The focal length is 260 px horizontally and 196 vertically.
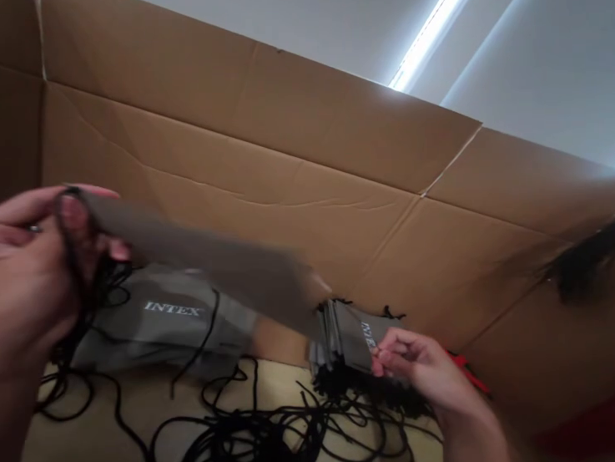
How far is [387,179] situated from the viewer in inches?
20.51

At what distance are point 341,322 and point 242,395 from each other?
246 millimetres

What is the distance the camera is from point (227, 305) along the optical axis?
1.631 feet

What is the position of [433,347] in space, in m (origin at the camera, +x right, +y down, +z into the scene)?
(0.158, 0.195, 0.346)

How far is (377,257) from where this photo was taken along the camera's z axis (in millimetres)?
615

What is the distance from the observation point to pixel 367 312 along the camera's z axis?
66.1 cm

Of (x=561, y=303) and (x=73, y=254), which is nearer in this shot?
(x=73, y=254)

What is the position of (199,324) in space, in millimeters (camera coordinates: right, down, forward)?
(-183, 209, 432)

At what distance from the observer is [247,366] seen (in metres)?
0.45

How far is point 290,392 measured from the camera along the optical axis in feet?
1.44

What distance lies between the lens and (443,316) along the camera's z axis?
0.69 metres

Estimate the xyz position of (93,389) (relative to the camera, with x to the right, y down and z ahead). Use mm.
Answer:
(-284, 279, 325)

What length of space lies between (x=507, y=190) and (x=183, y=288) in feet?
2.18

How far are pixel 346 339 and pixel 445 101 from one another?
2.129 feet

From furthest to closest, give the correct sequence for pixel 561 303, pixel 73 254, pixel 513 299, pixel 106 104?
pixel 513 299 → pixel 561 303 → pixel 106 104 → pixel 73 254

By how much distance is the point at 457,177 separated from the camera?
20.91 inches

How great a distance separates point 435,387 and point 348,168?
43.6 centimetres

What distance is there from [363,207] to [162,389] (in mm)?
512

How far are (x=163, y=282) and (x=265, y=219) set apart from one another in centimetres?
25.3

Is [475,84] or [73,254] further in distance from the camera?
[475,84]

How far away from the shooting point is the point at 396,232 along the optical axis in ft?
1.92

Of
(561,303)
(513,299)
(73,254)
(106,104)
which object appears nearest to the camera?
(73,254)

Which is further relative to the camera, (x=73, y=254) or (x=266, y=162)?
(x=266, y=162)
